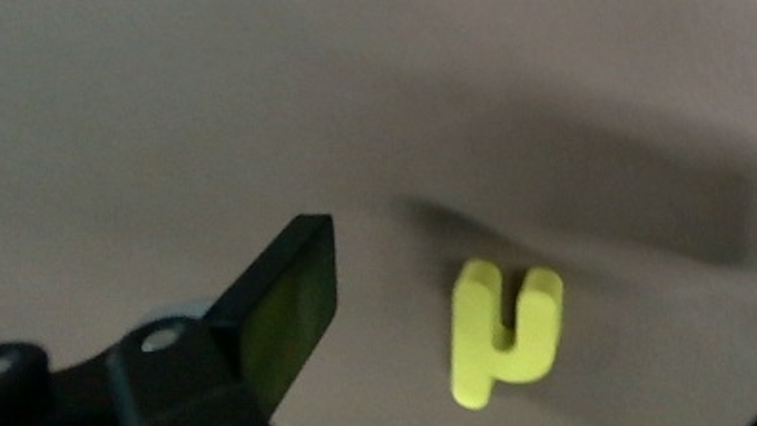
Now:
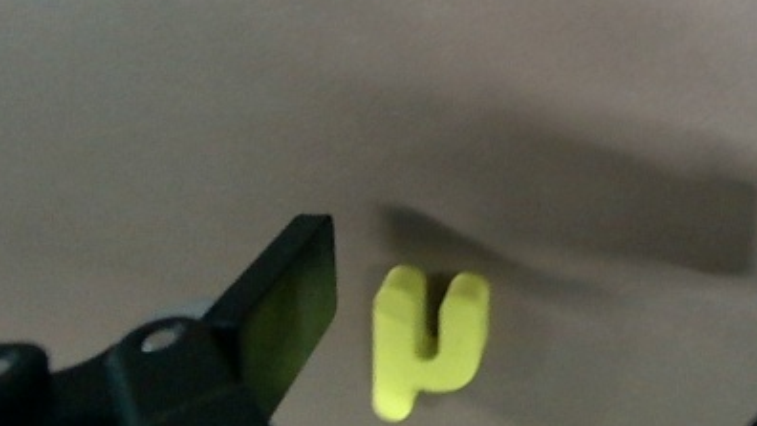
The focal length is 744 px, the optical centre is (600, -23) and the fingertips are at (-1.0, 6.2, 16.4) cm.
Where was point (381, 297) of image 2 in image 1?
[459, 289]
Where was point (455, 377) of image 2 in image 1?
[532, 368]
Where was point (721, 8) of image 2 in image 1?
out of view
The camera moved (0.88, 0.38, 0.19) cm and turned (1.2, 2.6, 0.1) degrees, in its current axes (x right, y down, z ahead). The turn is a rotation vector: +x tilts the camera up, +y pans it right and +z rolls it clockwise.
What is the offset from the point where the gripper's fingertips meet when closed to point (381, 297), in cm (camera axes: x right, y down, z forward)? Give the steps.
Same point in image 1: (459, 289)
Lens distortion: small
With the camera's turn undone = (459, 289) rotated by (-1.2, -2.6, -0.1) degrees = (423, 311)
Shift in x = 423 − 381 = 42 px
Pixels from centre = 423 − 600 = -177 px
Depth = (focal length × move right − pixels from centre × move ahead) ÷ shift = (744 × 0.88 − (-177) × 0.19) ÷ 42 = (654.72 − (-33.63)) ÷ 42 = 688.35 ÷ 42 = 16.4 cm
Right of the camera = (x − centre x) × depth ÷ focal length = (381 − 600) × 16.4 ÷ 744 = -4.8 cm
Down from the camera = (y − centre y) × depth ÷ focal length = (297 − (-23)) × 16.4 ÷ 744 = 7.1 cm
From the fingertips = (right, down, depth) − fingertips = (-4.8, 7.1, 16.4) − (-1.0, 6.2, 16.4) = (-3.8, 0.9, 0.0) cm
Would closing now pinch that exact spot? maybe
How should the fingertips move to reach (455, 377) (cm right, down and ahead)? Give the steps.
Same point in image 1: (532, 368)
Lens distortion: small
With the camera's turn undone = (532, 368) rotated by (-1.2, -2.6, -0.1) degrees = (498, 390)
Shift in x = 498 − 455 = 43 px
Pixels from centre = 498 − 600 = -102 px
Depth = (focal length × move right − pixels from centre × move ahead) ÷ shift = (744 × 0.88 − (-102) × 0.19) ÷ 43 = (654.72 − (-19.38)) ÷ 43 = 674.1 ÷ 43 = 15.7 cm
Right of the camera = (x − centre x) × depth ÷ focal length = (455 − 600) × 15.7 ÷ 744 = -3.1 cm
Down from the camera = (y − centre y) × depth ÷ focal length = (377 − (-23)) × 15.7 ÷ 744 = 8.4 cm
From the fingertips = (right, down, depth) − fingertips = (-3.1, 8.4, 15.7) − (-1.0, 6.2, 16.4) = (-2.1, 2.2, -0.7) cm
Would closing now pinch that exact spot? no
